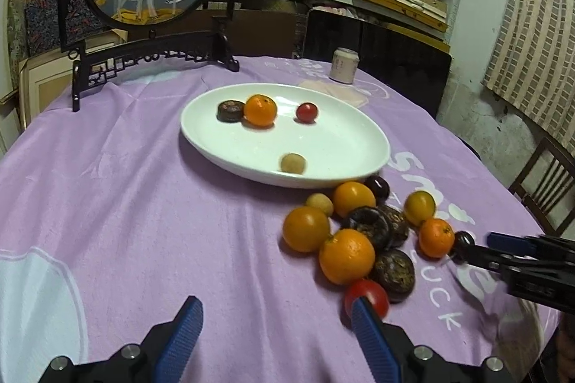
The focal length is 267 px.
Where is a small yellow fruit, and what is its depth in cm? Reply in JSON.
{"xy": [292, 162], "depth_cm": 25.0}
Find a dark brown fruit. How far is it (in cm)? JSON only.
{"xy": [230, 110], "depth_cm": 31.8}
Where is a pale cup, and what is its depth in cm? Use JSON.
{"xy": [344, 66], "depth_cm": 55.3}
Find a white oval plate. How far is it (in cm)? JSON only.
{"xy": [331, 138], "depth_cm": 33.9}
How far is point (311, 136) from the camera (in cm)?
33.2
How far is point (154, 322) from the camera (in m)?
0.149
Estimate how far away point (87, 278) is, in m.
0.157
